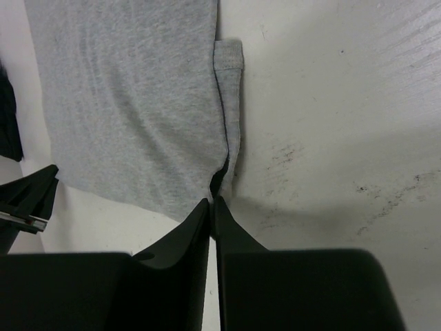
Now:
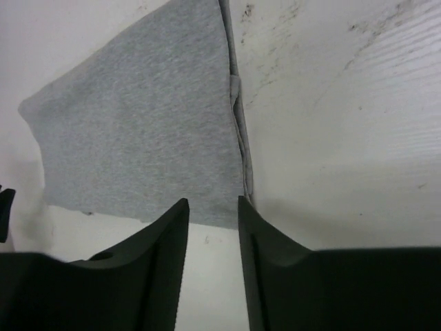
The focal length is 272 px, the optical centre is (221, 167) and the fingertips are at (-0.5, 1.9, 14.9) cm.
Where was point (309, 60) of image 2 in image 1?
[312, 213]
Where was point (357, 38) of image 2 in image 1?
[369, 202]
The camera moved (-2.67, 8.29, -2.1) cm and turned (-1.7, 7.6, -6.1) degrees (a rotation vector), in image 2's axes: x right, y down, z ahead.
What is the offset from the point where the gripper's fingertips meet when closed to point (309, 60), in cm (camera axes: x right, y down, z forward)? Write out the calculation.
Match in image 1: (312, 213)
Lens distortion: small
With the camera's turn undone = (312, 213) rotated by (1.7, -7.6, 6.1) degrees = (268, 211)
Disparity in y = 211 - 60 = 151 px
Pixels from centre = 211 - 167 = 44 px
Depth = (focal length * move down - pixels from centre * move ahead) / disparity = (272 * 8.29 - 44 * (-2.1)) / 151 = (2254.88 - (-92.4)) / 151 = 2347.28 / 151 = 15.5 cm
Right of the camera = (x - centre x) * depth / focal length = (309 - 221) * 15.5 / 272 = 5.0 cm
Down from the camera = (y - centre y) * depth / focal length = (60 - 167) * 15.5 / 272 = -6.1 cm
From the fingertips = (right, down, depth) - fingertips = (5.0, -6.1, 15.5) - (-0.5, 1.9, 14.9) = (5.5, -8.0, 0.6) cm
Between the fingers? no
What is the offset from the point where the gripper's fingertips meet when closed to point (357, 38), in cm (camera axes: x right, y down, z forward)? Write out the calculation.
Match in image 1: (369, 202)
Lens distortion: small
With the camera's turn undone = (369, 202) rotated by (1.7, -7.6, 6.1) degrees = (321, 205)
Disparity in y = 205 - 38 = 167 px
Pixels from centre = 205 - 167 = 38 px
Depth = (focal length * move down - pixels from centre * move ahead) / disparity = (272 * 8.29 - 38 * (-2.1)) / 167 = (2254.88 - (-79.8)) / 167 = 2334.68 / 167 = 14.0 cm
Right of the camera: about 7.1 cm
Down from the camera: about -6.8 cm
From the fingertips = (right, down, depth) - fingertips = (7.1, -6.8, 14.0) - (-0.5, 1.9, 14.9) = (7.6, -8.7, -0.9) cm
Between the fingers? no
